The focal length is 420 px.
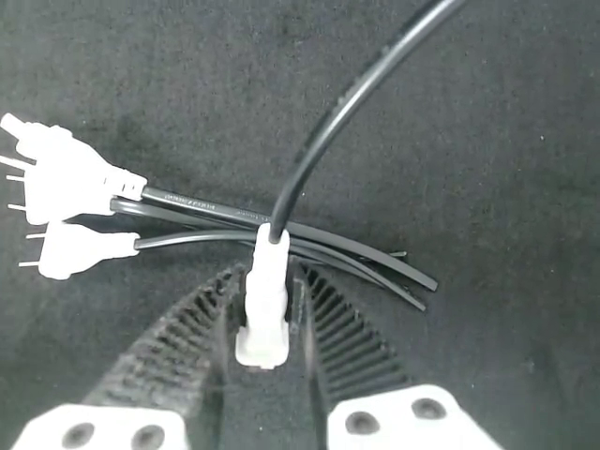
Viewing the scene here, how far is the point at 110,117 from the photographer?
7.64 inches

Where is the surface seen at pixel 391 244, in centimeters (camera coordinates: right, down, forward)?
(4.2, 1.1, 18.6)

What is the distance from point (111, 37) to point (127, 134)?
4.6 centimetres

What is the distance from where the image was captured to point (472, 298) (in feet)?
0.601

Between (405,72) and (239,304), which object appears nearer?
(239,304)

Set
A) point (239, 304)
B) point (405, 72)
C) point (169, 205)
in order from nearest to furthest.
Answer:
point (239, 304) < point (169, 205) < point (405, 72)

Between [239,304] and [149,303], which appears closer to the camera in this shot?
[239,304]

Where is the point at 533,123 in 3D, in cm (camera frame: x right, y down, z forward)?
(10.5, -4.2, 18.8)

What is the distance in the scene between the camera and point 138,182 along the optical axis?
0.166m

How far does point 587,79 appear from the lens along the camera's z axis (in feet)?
0.620

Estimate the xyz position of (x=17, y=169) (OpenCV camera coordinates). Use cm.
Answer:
(-12.5, -2.3, 19.3)

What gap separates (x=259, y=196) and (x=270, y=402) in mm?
89

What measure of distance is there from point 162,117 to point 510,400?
0.194m

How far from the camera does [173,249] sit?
0.188m

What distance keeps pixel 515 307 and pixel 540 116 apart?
0.084 m

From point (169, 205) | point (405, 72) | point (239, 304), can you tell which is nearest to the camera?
point (239, 304)

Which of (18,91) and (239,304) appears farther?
(18,91)

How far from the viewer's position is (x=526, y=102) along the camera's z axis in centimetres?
18.9

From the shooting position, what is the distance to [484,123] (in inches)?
7.44

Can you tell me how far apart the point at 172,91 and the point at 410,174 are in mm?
113

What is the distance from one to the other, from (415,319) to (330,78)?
0.113 metres

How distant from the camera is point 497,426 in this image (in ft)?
0.587

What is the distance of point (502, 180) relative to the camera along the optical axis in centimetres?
18.7
